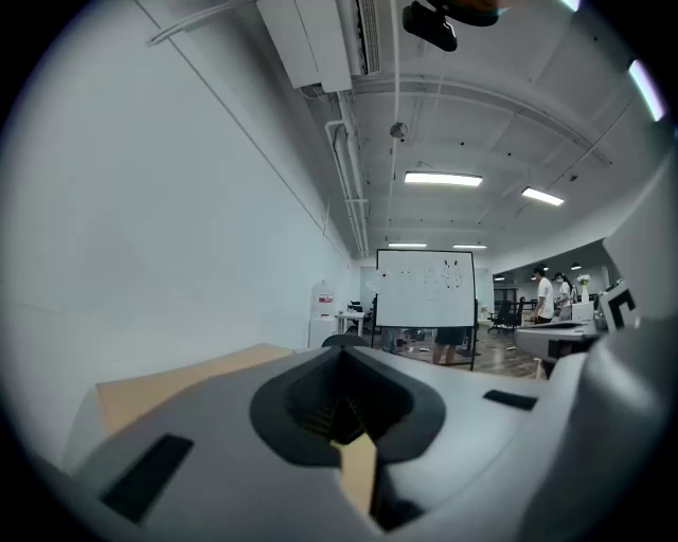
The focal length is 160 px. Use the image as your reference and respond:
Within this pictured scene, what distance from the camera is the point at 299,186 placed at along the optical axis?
5.093ft

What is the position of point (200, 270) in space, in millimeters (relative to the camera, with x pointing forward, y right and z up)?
(599, -637, -5)

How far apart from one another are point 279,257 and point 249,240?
14.06 inches

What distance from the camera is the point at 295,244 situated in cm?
153.1

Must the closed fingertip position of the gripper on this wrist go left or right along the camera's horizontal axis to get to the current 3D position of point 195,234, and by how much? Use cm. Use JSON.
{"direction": "left", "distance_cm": 65.3}

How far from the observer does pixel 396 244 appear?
5.055 meters

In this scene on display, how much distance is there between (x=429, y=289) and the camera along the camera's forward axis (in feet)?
5.202

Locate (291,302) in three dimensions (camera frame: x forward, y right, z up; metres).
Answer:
(1.480, -0.457, -0.316)

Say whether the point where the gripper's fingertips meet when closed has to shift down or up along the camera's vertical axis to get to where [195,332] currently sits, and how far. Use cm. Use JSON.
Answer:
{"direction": "down", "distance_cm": 23.4}

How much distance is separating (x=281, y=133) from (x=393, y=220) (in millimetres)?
4400

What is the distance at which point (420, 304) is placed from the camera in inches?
62.11

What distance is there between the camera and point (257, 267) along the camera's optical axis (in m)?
1.010

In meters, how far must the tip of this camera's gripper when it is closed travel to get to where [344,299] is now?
4.037

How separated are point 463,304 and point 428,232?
4.296 m

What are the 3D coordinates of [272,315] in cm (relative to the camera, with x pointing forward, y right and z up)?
(117.3, -52.3, -36.7)

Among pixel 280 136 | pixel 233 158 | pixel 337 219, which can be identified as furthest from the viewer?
pixel 337 219

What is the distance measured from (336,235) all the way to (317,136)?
5.978 ft

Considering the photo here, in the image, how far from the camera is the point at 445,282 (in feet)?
5.123

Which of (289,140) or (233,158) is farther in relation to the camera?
(289,140)

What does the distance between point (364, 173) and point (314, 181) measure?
1.572m

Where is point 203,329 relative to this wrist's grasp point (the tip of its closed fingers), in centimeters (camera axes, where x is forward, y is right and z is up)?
(48.3, -64.7, -23.2)

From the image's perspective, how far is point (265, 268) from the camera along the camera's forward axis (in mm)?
1089

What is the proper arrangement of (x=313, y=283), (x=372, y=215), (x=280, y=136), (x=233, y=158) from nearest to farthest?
1. (x=233, y=158)
2. (x=280, y=136)
3. (x=313, y=283)
4. (x=372, y=215)

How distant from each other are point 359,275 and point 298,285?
3.336 meters

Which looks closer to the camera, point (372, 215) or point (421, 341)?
point (421, 341)

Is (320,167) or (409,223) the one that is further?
(409,223)

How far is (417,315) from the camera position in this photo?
5.114ft
